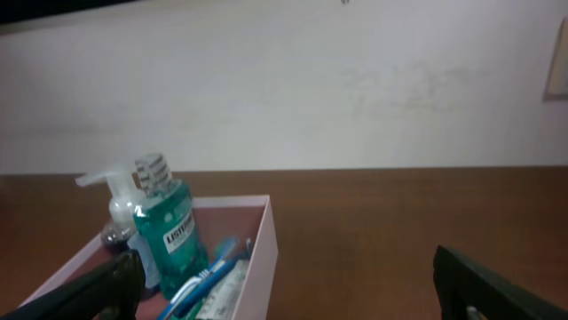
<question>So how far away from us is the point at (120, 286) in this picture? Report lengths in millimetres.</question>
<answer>82 mm</answer>
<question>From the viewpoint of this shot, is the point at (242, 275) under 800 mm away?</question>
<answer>Yep</answer>
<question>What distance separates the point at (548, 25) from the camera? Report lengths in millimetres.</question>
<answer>472 mm</answer>
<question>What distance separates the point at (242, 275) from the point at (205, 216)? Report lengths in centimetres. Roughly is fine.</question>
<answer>9 cm</answer>
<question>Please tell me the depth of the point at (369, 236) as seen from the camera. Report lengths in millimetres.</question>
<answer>421 mm</answer>
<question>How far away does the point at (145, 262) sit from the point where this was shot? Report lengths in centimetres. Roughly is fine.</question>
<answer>34 cm</answer>
